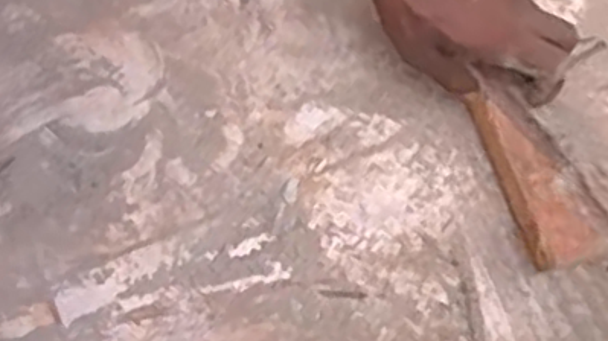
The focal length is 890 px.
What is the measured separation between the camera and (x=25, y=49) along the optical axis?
2.105 feet

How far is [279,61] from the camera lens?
668 mm

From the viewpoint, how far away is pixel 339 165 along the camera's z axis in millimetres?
659

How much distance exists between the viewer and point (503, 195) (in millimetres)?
663

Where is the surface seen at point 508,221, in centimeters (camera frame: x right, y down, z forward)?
(14.2, 3.6, 66.0)

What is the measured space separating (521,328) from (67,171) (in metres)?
0.337

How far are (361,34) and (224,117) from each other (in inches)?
4.72

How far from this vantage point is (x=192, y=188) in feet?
2.100

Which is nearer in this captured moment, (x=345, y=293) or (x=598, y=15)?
(x=345, y=293)

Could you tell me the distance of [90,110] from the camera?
25.22 inches

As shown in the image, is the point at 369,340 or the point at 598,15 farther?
the point at 598,15

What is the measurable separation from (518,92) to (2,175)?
0.362 metres

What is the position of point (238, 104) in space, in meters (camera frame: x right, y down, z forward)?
(-0.049, -0.049, 0.656)

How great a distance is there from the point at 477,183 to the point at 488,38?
126 millimetres

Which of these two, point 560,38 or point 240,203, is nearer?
point 560,38

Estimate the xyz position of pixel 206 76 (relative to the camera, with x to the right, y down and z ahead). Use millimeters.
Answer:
(-72, -69, 657)

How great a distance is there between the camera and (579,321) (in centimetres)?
65.1

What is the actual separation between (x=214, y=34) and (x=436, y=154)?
0.607 feet

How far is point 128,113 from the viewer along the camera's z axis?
64.4 cm

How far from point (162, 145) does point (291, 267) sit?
12.8 cm

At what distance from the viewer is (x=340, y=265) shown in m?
0.644
